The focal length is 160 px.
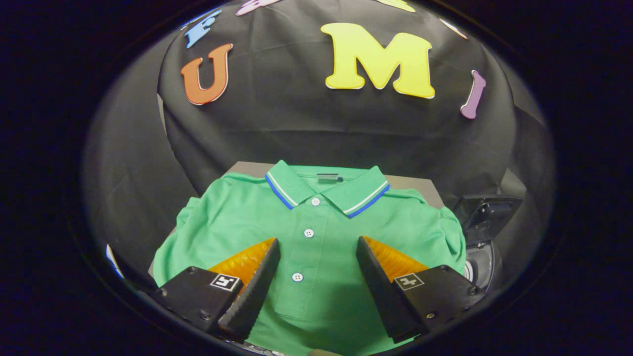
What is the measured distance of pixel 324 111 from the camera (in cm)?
56.3

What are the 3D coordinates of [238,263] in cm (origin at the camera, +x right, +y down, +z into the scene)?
(-6.1, 7.1, 9.0)

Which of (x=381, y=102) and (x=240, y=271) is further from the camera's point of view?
(x=381, y=102)

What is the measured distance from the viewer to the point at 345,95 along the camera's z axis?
0.507 metres

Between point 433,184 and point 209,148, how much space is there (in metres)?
1.243

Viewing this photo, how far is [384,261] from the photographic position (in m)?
0.097

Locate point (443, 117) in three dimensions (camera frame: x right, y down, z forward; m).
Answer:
(0.538, -0.316, 0.485)

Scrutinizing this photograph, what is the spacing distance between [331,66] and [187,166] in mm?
867

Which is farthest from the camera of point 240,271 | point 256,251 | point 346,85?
point 346,85

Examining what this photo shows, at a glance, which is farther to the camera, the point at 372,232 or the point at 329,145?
the point at 329,145

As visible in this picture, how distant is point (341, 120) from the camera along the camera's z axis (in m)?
0.582

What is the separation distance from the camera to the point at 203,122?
0.582m

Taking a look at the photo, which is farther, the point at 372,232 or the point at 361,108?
the point at 361,108

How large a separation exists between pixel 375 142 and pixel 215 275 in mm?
685

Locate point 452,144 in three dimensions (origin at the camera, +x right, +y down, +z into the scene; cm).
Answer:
(64.4, -19.9, 55.9)

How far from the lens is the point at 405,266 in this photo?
8.4 centimetres

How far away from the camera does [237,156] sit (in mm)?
723

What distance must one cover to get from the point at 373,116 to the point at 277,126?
0.397m

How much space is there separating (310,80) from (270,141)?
349mm

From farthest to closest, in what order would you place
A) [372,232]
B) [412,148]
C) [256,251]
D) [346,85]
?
1. [412,148]
2. [346,85]
3. [372,232]
4. [256,251]

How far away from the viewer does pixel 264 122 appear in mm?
610

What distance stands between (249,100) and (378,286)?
732 millimetres

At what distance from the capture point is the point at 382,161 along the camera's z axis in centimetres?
68.5
